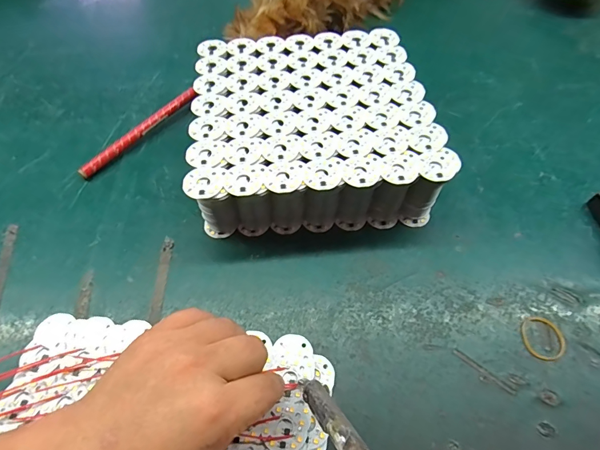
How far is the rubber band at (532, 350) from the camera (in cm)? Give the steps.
Opposite edges: (521, 339), (565, 339)
True span ≈ 3.4 cm
Span in pixels = 565 - 521 = 44 px
Focal length ≈ 370 px
Depth = focal length · true span / span in pixels = 370 · 3.4 / 44 = 28.6 cm
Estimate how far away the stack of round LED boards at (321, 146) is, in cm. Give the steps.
Opposite edges: (185, 158), (460, 158)
True span ≈ 27.5 cm
Span in pixels = 460 - 185 = 275 px
Depth = focal length · true span / span in pixels = 370 · 27.5 / 275 = 37.0 cm
